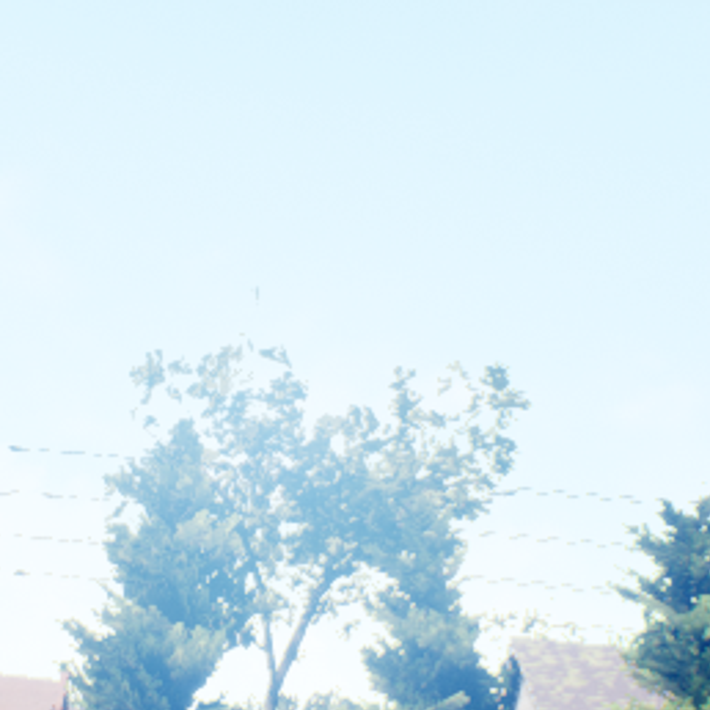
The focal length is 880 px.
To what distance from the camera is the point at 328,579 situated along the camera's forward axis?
38.7 meters

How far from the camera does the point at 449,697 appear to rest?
1670 cm

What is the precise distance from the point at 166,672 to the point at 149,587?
1880mm

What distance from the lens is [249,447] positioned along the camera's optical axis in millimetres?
34529

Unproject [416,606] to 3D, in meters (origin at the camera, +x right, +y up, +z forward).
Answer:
(1.16, -5.50, 18.64)

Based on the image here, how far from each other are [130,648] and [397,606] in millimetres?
5406

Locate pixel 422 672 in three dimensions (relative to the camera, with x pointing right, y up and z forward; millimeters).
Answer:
(1246, -6677, 18008)

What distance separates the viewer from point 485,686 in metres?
17.5

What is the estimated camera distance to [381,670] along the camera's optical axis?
17.6m

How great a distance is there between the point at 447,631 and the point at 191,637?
5.23 m

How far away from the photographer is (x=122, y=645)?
58.0ft

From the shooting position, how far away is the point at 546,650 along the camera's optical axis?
32569 millimetres

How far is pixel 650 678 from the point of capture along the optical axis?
18564 mm

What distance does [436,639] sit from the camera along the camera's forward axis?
17727 millimetres

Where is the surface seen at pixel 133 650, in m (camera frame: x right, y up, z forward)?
(-4.47, -6.08, 16.70)
